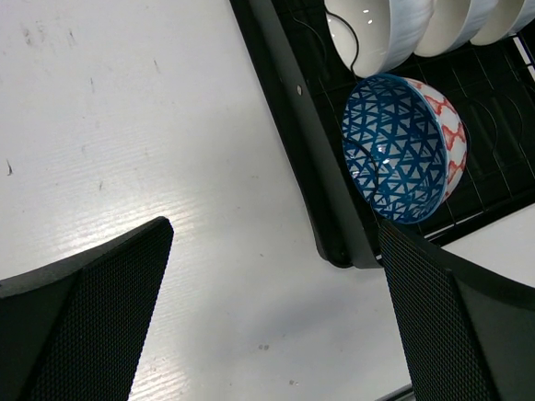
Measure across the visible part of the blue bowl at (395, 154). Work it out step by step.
Real size ≈ 11.5 cm
Edges: (370, 78), (418, 222)
Size in the image = √((418 − 370)² + (222 − 78)²) = 152 px
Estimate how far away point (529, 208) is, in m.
0.414
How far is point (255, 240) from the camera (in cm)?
35.0
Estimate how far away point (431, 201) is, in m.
0.268
